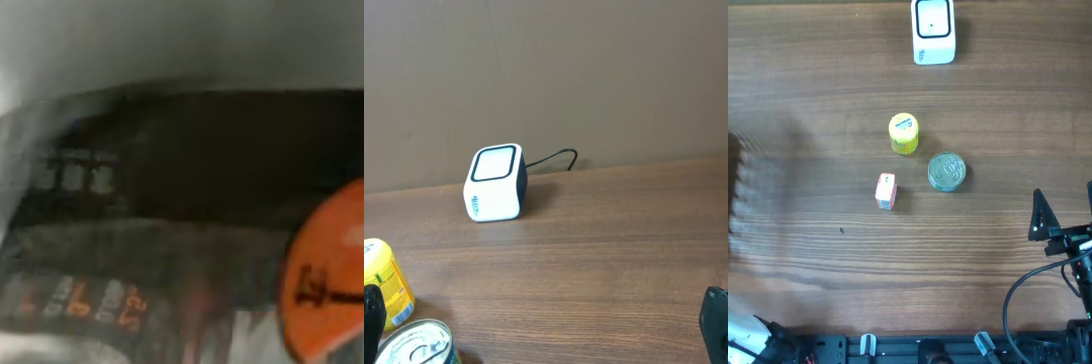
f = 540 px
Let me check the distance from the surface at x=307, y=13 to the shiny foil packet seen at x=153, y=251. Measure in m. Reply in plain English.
Somewhere around 0.034 m.
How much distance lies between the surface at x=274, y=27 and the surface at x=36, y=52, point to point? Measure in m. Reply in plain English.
I get 0.032 m.
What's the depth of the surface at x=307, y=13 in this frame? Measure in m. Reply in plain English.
About 0.064 m.
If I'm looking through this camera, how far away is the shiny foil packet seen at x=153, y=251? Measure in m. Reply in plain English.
Roughly 0.067 m.
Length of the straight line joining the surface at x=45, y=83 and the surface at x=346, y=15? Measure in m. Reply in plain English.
Approximately 0.042 m.
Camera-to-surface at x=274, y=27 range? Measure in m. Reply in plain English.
That's 0.066 m.
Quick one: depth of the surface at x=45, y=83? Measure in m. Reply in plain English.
Somewhere near 0.078 m.
